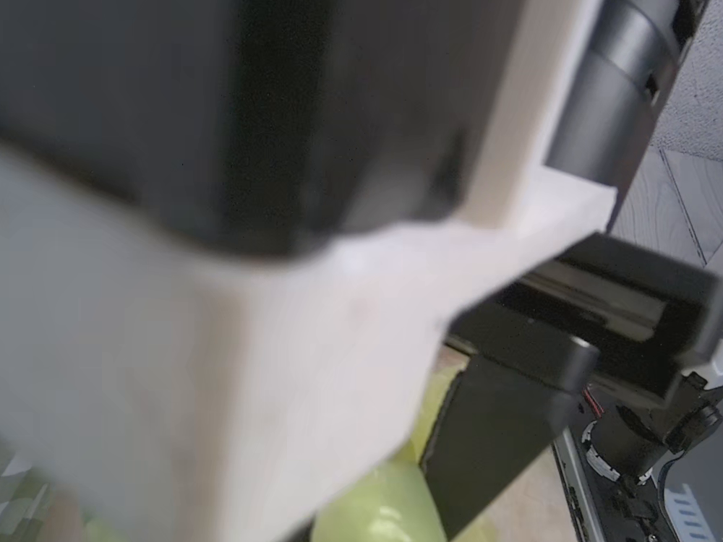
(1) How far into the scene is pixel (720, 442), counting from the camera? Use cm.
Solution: 53.3 cm.
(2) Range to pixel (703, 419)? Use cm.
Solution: 37.3 cm.
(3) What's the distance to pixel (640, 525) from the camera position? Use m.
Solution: 0.415 m.
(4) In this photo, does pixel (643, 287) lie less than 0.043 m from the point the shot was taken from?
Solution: No.
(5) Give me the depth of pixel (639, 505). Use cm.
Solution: 42.5 cm.
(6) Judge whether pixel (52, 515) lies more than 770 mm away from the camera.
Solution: No.
